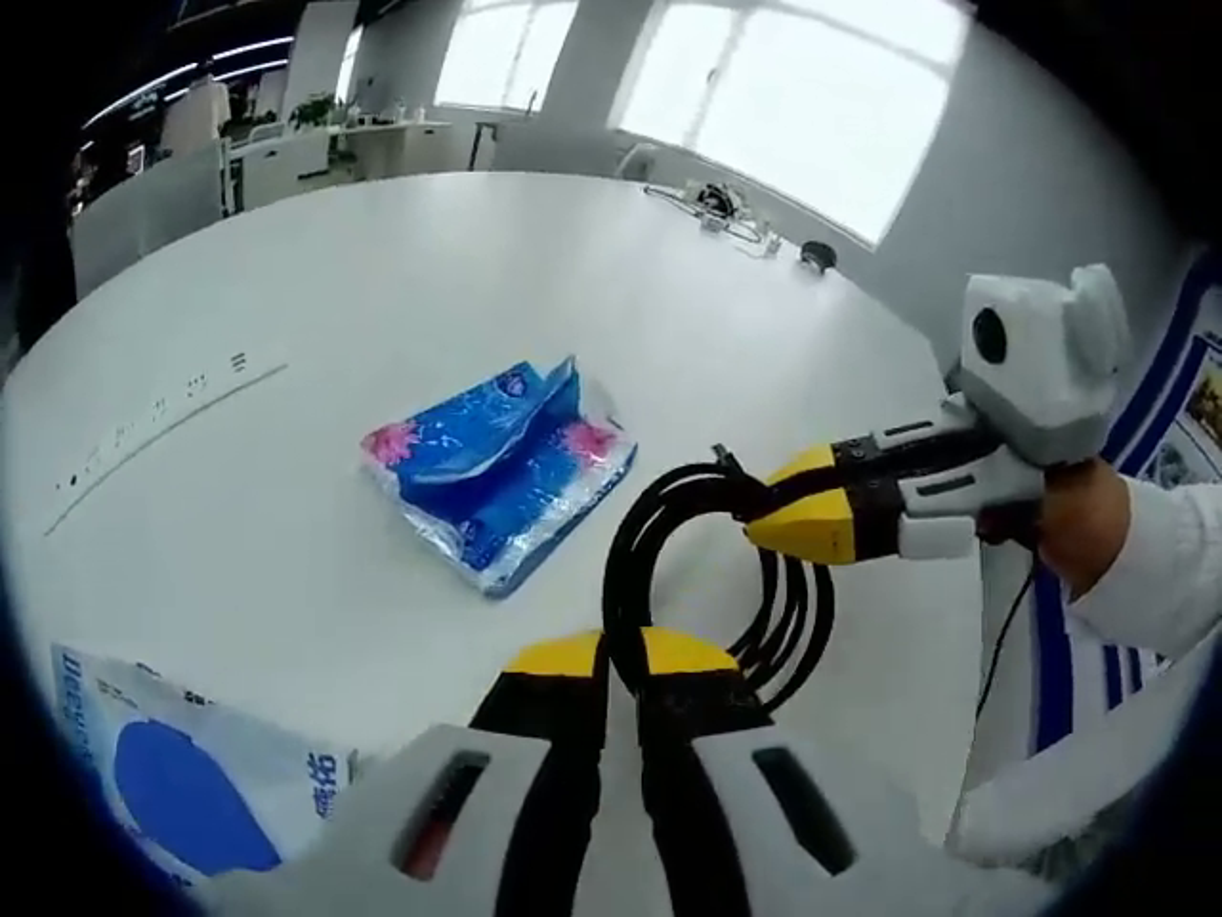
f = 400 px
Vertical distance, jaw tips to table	0.052 m
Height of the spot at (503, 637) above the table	0.000 m
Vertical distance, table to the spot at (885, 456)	0.100 m
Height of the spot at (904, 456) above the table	0.105 m
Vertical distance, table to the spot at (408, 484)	0.033 m
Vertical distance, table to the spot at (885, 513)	0.101 m
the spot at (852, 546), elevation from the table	0.084 m
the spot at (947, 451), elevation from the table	0.121 m
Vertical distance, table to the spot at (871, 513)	0.097 m
